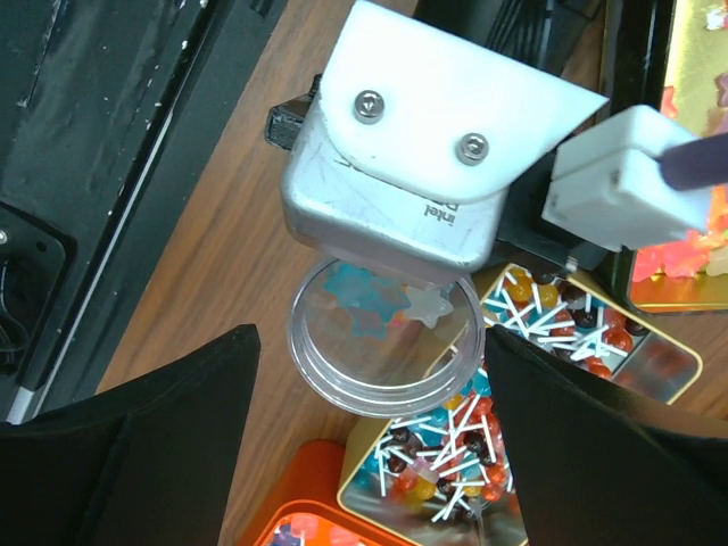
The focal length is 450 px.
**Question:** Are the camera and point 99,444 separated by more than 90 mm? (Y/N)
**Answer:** N

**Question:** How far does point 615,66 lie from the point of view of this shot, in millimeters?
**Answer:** approx. 202 mm

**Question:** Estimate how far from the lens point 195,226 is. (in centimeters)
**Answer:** approx. 26.5 cm

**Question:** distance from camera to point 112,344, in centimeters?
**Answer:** approx. 32.3 cm

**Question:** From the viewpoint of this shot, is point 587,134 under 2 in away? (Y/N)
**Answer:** N

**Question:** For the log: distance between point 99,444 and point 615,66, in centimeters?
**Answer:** approx. 23.7 cm

